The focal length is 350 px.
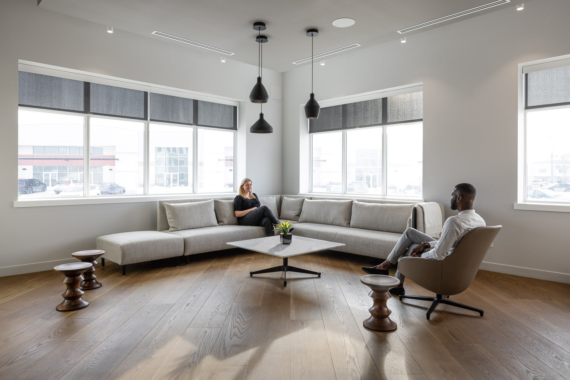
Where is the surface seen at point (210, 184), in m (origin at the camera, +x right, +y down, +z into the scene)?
(-1.38, -0.10, 6.54)

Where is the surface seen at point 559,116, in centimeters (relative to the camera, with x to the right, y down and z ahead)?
(331, -89, 427)

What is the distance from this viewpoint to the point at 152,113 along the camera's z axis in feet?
18.8

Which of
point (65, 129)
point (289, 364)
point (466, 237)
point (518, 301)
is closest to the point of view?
point (289, 364)

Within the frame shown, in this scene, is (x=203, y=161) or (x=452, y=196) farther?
(x=203, y=161)

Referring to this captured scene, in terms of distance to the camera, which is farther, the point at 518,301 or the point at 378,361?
the point at 518,301

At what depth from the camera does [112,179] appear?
5.30 metres

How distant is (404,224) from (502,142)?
5.24ft

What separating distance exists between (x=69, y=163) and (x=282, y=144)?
3.87 metres

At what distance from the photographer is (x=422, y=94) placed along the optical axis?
539cm

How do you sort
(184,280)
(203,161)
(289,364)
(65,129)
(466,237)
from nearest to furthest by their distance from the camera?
(289,364), (466,237), (184,280), (65,129), (203,161)

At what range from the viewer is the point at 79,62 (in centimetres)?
473

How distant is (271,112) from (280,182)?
4.72 ft

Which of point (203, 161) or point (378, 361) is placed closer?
point (378, 361)

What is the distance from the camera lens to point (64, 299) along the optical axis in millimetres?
3270

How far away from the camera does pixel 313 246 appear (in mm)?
4074

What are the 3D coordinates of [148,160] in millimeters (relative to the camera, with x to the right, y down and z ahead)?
(-2174, -476, 5664)

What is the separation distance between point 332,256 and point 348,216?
2.35ft

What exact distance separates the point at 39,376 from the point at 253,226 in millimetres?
3803

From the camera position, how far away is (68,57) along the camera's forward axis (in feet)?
15.2

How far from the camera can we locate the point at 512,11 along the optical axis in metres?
4.38

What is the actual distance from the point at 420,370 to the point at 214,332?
57.5 inches

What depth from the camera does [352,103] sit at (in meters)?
6.41
